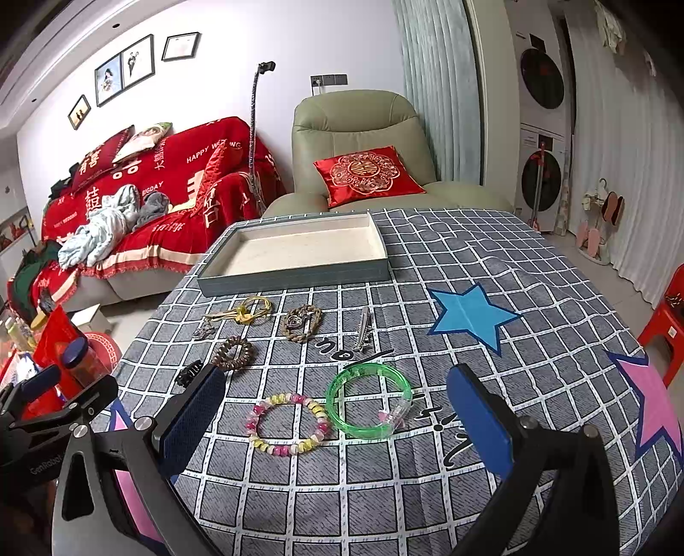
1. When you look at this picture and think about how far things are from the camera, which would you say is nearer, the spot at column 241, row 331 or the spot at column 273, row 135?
The spot at column 241, row 331
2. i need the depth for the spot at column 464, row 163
Approximately 111.5 cm
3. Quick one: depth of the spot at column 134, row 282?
Approximately 112.8 cm
